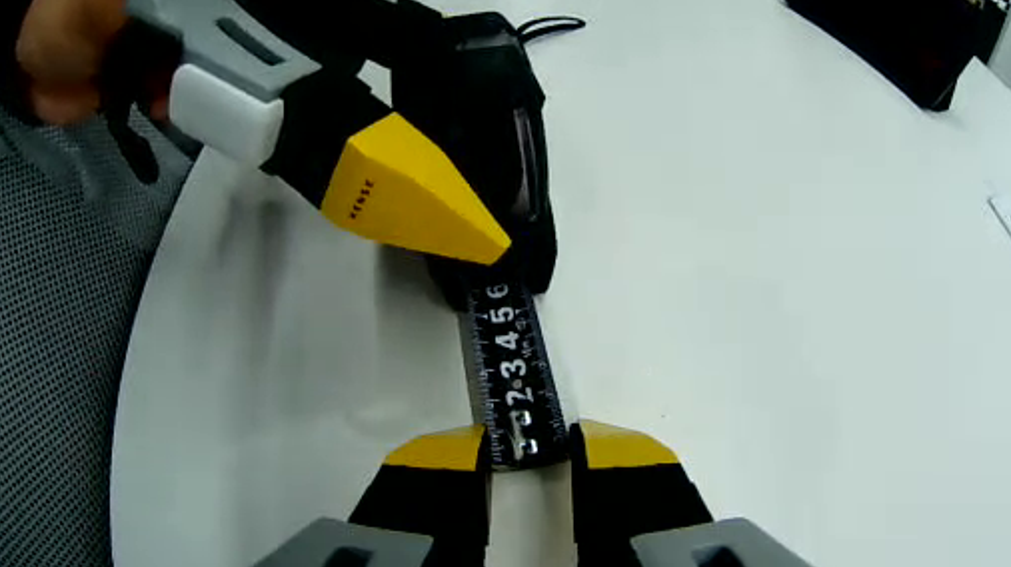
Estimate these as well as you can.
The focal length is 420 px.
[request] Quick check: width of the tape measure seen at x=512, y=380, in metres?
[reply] 0.023 metres
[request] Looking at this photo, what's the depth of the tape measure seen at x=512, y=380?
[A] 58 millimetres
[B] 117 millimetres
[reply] B
